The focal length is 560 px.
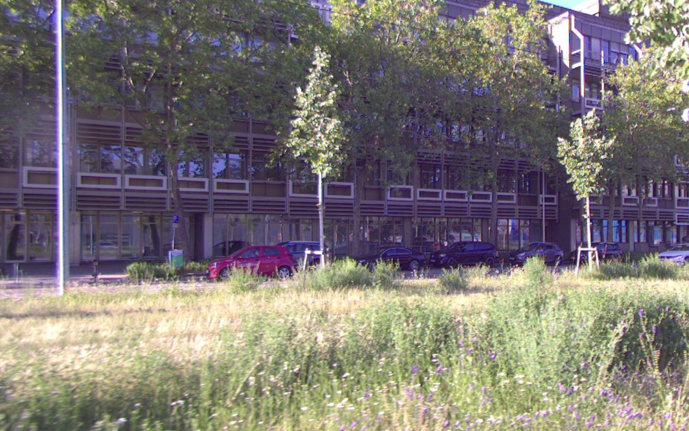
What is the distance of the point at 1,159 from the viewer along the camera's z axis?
41.8m

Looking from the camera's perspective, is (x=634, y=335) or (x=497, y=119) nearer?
(x=634, y=335)

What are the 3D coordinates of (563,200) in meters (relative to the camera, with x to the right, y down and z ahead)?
(19.34, -1.27, 47.58)

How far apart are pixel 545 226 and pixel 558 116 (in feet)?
38.8

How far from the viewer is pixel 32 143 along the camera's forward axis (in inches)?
1385

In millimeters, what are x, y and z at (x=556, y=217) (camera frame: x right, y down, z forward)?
(19011, 138, 48544)

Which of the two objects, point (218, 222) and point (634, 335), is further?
point (218, 222)

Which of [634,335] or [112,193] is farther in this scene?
[112,193]

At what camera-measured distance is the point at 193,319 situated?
8.32 m

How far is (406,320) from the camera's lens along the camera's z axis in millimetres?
5854

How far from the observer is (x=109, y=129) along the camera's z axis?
36524 mm

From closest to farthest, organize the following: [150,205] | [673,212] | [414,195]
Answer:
[150,205] → [414,195] → [673,212]

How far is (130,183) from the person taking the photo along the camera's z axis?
3586cm

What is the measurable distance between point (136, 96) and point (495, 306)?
28389 mm

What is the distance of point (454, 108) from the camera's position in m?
36.7

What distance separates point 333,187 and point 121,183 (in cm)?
1383

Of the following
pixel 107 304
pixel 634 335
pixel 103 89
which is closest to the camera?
pixel 634 335

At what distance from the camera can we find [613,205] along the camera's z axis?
1896 inches

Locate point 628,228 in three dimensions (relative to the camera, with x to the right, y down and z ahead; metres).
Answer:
(26.87, 1.22, 50.25)

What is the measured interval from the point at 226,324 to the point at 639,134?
40.9 m

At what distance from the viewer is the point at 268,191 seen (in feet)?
131

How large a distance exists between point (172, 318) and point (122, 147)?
28.9 meters

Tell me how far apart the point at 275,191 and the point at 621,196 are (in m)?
31.0
